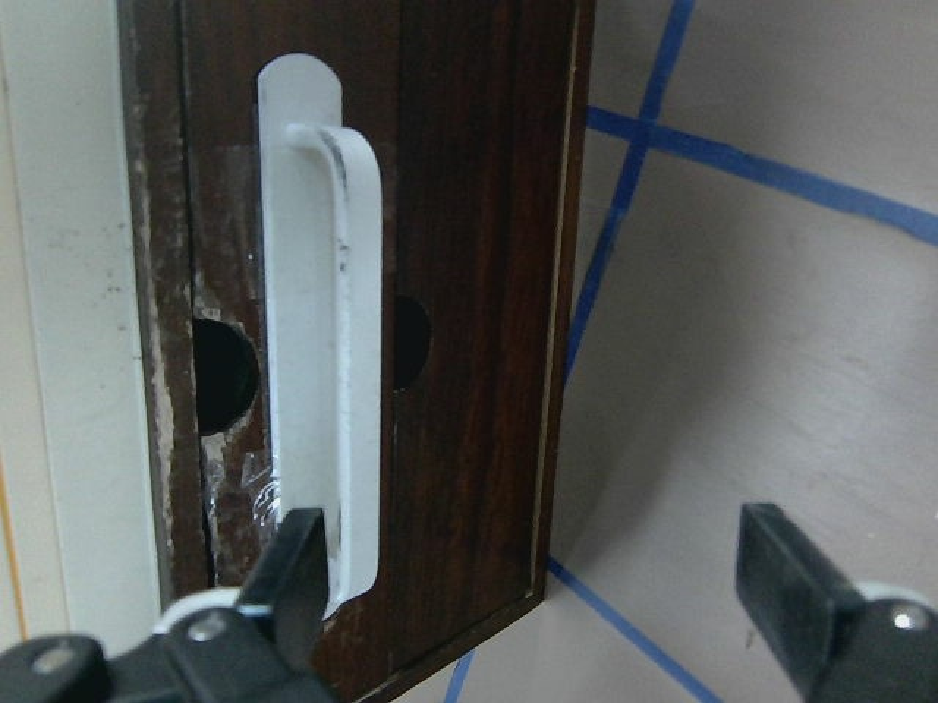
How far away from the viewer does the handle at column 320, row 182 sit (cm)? I'd estimate 21.5 centimeters.
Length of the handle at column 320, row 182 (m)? I make the handle at column 320, row 182 about 0.177 meters.
